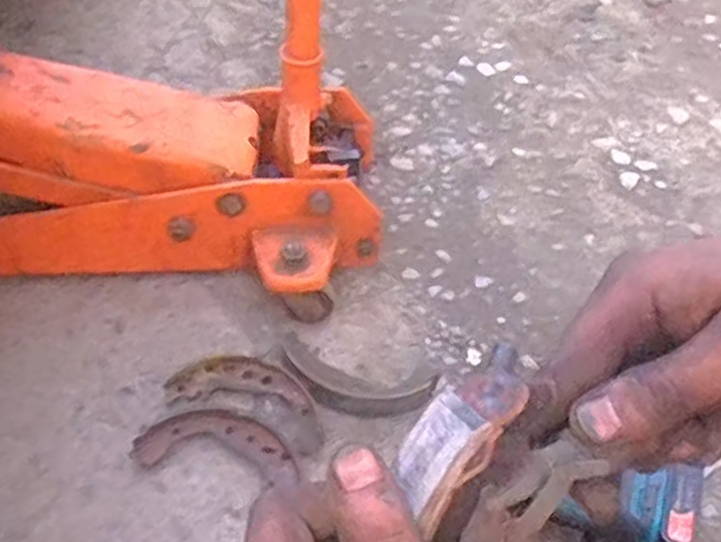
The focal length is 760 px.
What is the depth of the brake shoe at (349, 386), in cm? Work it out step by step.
Opposite edges: (283, 348), (435, 387)
Actual size parallel to the image plane ≈ 16.6 cm
Size in pixels = √((435 − 283)² + (387 − 348)²) = 157 px
Depth = focal length × actual size ÷ size in pixels = 760 × 16.6 ÷ 157 = 80.4 cm
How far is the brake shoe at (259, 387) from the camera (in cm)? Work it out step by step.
Opposite edges: (167, 380), (323, 440)
Actual size parallel to the image plane ≈ 17.3 cm
Size in pixels = √((323 − 167)² + (440 − 380)²) = 167 px
Depth = focal length × actual size ÷ size in pixels = 760 × 17.3 ÷ 167 = 78.7 cm
